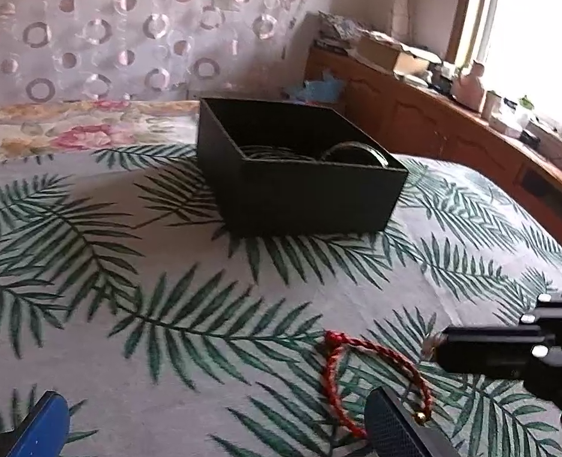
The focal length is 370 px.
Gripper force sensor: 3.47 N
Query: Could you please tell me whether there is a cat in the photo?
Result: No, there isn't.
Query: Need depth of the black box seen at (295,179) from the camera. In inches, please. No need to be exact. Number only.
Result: 9
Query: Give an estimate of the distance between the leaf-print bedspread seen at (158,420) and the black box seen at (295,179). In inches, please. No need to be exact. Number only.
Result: 6
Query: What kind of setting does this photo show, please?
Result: An indoor room.
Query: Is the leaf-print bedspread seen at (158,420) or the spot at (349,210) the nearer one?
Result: leaf-print bedspread seen at (158,420)
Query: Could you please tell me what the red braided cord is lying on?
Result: The leaf-patterned fabric.
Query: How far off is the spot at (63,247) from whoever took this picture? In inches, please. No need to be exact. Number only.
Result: 8
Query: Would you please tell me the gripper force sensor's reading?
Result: 3.47 N
